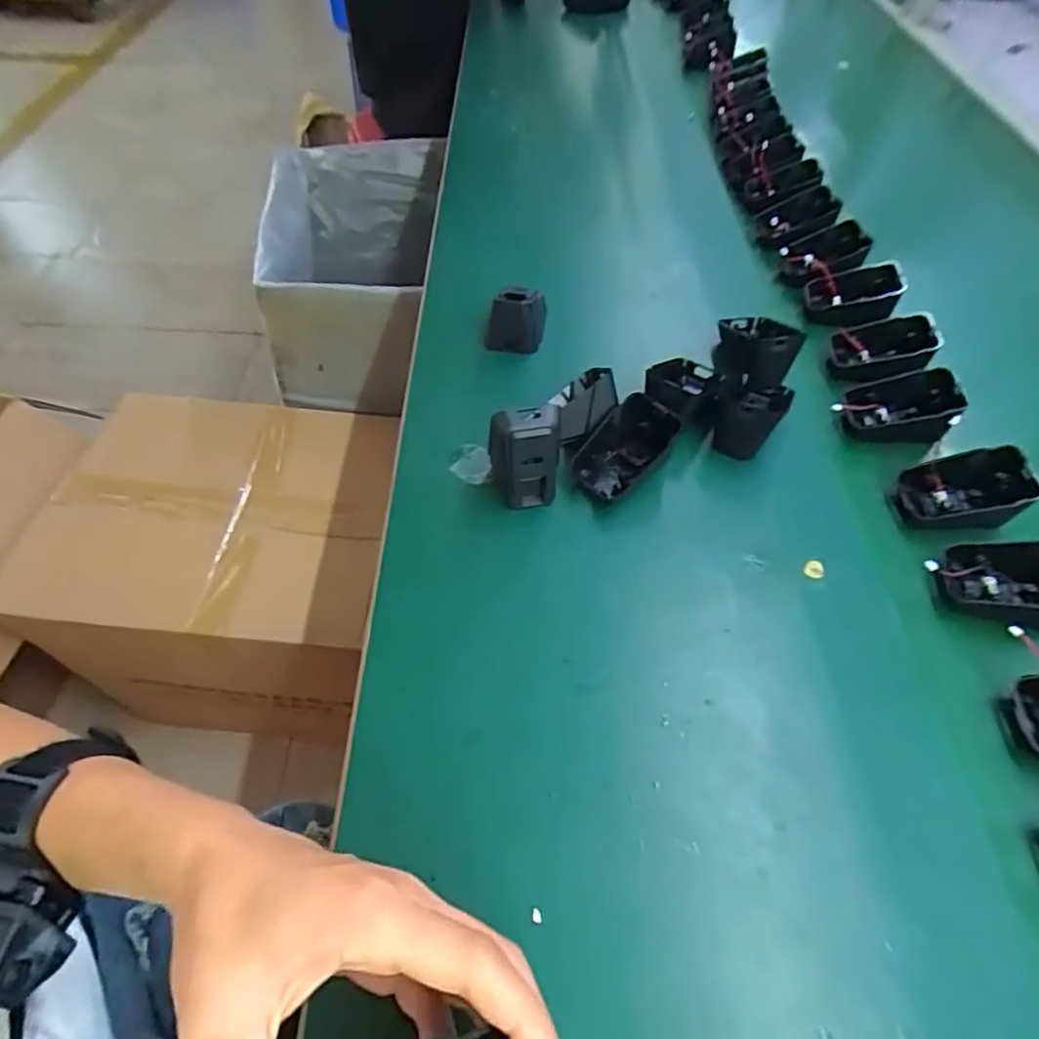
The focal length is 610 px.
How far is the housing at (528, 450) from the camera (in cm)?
37.0
